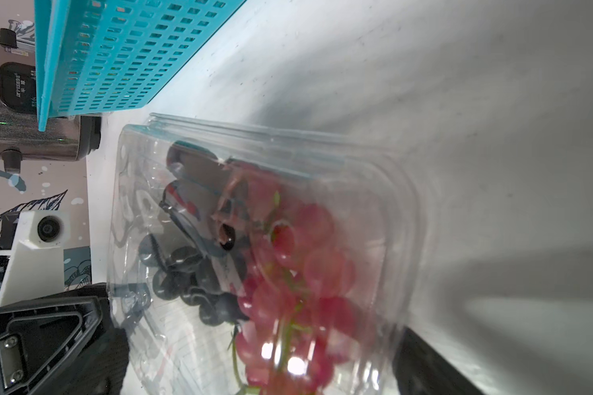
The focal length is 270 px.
> left or right to line up w/ the teal basket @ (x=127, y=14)? Reply in plain English.
Left, judging by the image.
> If the hand keeps moving straight where it points, how far until the fingertips are level with the teal basket? Round it. Reply in plain English.
Roughly 5 inches ahead of the tips.
